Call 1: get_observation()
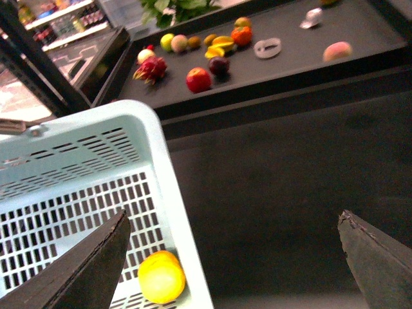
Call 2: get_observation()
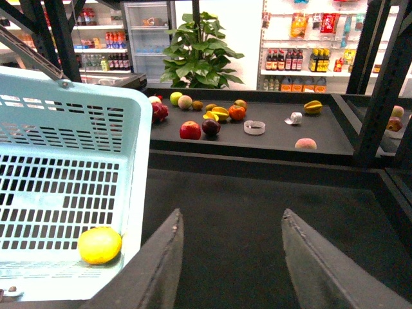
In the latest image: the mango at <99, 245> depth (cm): 39.1
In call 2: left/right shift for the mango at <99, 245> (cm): left by 17.1
